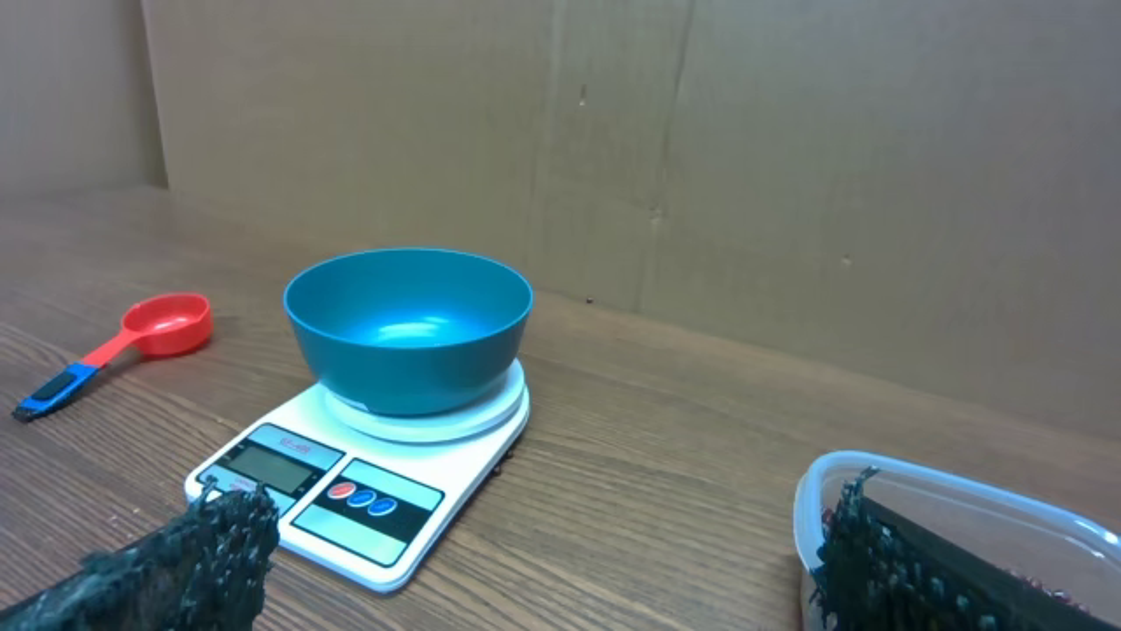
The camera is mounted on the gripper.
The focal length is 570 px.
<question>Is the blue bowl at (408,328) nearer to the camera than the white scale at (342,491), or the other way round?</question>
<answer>The white scale</answer>
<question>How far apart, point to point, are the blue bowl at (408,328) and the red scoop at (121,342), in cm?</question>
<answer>Approx. 22.4 cm</answer>
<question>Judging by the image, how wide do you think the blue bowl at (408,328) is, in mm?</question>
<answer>Approx. 138 mm</answer>
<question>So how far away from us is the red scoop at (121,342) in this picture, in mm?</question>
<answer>Approx. 443 mm</answer>
